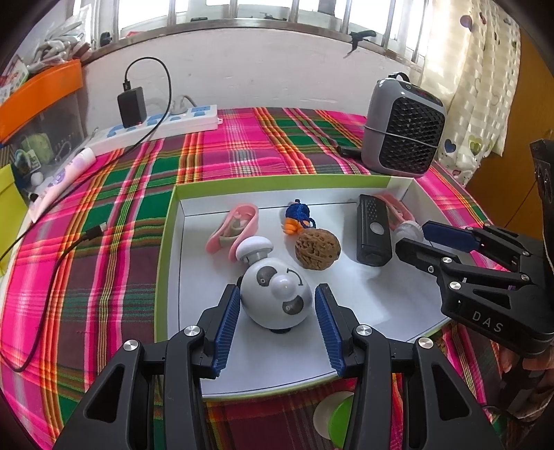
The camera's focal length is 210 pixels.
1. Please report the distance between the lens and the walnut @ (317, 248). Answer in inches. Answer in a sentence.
From where the picture was taken, the walnut @ (317, 248) is about 5.5 inches away.
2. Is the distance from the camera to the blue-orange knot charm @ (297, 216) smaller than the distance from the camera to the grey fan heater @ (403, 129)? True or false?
True
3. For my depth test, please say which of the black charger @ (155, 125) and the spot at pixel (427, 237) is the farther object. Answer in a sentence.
Of the black charger @ (155, 125) and the spot at pixel (427, 237), the more distant from the viewpoint is the black charger @ (155, 125).
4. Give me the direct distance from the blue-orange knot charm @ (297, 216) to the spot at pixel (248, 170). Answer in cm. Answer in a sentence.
The straight-line distance between the blue-orange knot charm @ (297, 216) and the spot at pixel (248, 170) is 9.7 centimeters.
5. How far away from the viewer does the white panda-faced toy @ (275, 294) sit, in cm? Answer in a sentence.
In camera coordinates, the white panda-faced toy @ (275, 294) has a depth of 11.6 centimeters.
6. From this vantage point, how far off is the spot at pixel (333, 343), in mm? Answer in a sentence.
Relative to the camera, the spot at pixel (333, 343) sits at a depth of 78 millimeters.
